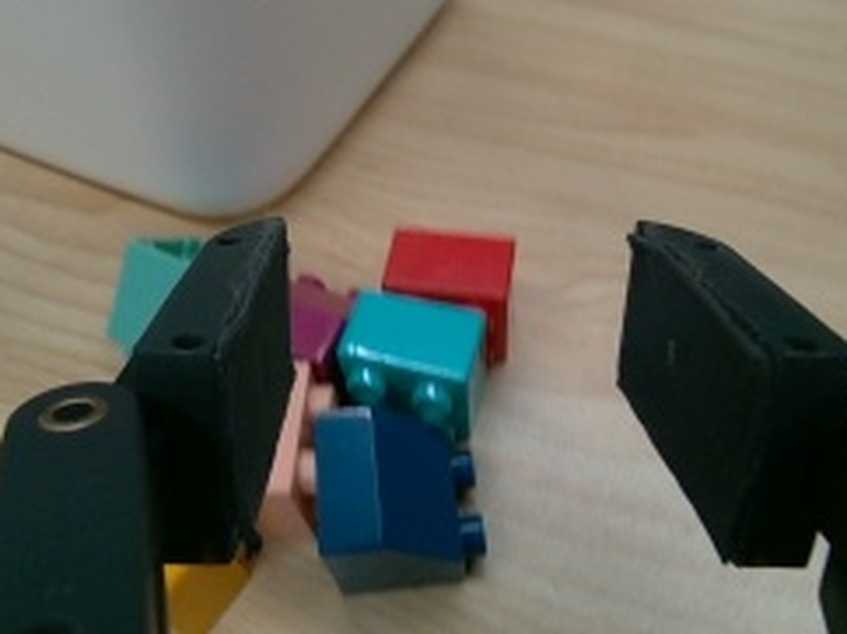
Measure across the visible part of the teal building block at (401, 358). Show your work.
True size ~ 3.3 cm
Edge pixels: (340, 343), (479, 378)
Apparent size = sqrt((479 - 340)**2 + (378 - 343)**2) = 143 px
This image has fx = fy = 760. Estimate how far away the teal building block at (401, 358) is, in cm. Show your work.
Distance from the camera = focal length * true size / apparent size = 760 * 3.3 / 143 = 17.5 cm
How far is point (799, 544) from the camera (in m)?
0.079
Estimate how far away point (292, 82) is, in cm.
21.5
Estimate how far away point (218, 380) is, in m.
0.075
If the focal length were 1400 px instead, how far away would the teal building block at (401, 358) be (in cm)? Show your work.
Distance from the camera = focal length * true size / apparent size = 1400 * 3.3 / 143 = 32.3 cm
